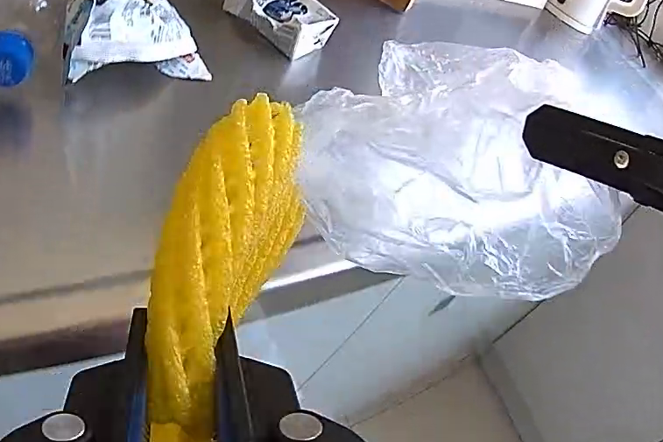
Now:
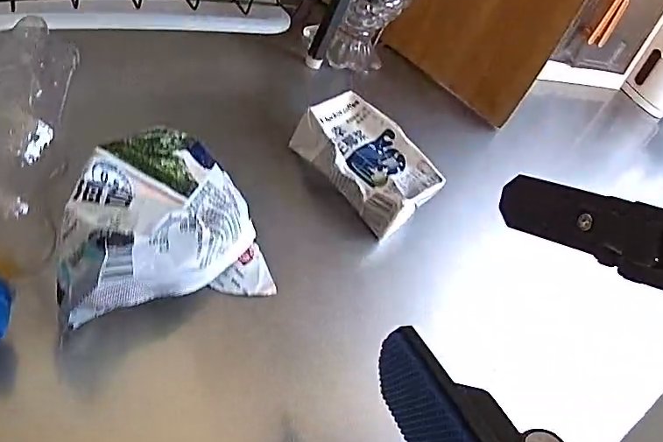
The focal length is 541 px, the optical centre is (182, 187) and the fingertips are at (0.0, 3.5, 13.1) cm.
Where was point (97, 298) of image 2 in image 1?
[89, 54]
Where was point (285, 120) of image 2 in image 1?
out of view
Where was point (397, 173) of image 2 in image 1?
[300, 14]
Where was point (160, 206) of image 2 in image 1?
[128, 7]
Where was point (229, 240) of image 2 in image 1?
[174, 35]
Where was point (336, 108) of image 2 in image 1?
out of view
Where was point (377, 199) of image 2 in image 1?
[283, 27]
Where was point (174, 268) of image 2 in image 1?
[137, 37]
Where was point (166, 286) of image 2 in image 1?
[132, 52]
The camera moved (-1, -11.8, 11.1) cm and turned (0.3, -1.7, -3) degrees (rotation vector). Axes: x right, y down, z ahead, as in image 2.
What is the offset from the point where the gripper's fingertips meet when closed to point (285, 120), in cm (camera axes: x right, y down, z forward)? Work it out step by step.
Same point in image 1: out of view, so can't triangulate
Estimated depth ≈ 33.2 cm
Right of the camera ≈ 6.5 cm
Down from the camera ≈ -4.2 cm
From the fingertips = (right, down, depth) - fingertips = (6.5, -4.2, 33.2) - (0.0, 3.5, 13.1) = (6.5, -7.7, 20.1) cm
Between the fingers? no
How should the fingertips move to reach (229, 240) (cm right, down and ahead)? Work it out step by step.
Same point in image 1: (174, 35)
Lens distortion: small
Corrected for the turn = (174, 35) rotated by (-0.3, 1.7, 3) degrees = (198, 38)
Parallax in y = 38 - 240 = -202 px
Pixels from centre = 38 - 187 = -149 px
Depth = (focal length * move down - pixels from centre * move ahead) / parallax = (541 * (-11.8) - (-149) * 11.1) / (-202) = (-6383.8 - (-1653.9)) / (-202) = -4729.9 / (-202) = 23.4 cm
Right of the camera = (x - centre x) * depth / focal length = (229 - 182) * 23.4 / 541 = 2.0 cm
Down from the camera = (y - centre y) * depth / focal length = (240 - 187) * 23.4 / 541 = 2.3 cm
From the fingertips = (right, down, depth) - fingertips = (2.0, 2.3, 23.4) - (0.0, 3.5, 13.1) = (2.0, -1.2, 10.3) cm
Between the fingers? no
